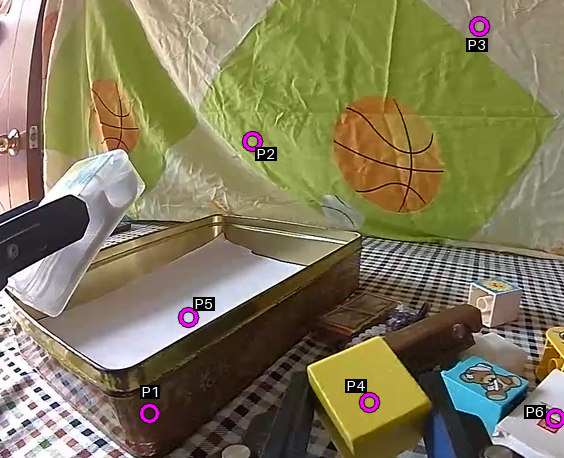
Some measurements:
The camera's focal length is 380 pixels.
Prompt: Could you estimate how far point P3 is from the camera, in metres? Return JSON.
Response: {"estimate_m": 0.411}

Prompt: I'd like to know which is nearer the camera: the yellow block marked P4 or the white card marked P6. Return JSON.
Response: {"estimate": "yellow block"}

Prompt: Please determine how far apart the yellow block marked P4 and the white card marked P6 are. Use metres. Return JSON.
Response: {"estimate_m": 0.117}

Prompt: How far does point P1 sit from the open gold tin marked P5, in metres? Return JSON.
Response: {"estimate_m": 0.148}

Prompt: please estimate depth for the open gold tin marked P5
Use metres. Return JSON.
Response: {"estimate_m": 0.297}

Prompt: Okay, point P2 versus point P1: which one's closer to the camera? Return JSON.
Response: {"estimate": "point P1"}

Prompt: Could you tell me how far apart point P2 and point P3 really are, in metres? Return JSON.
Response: {"estimate_m": 0.373}

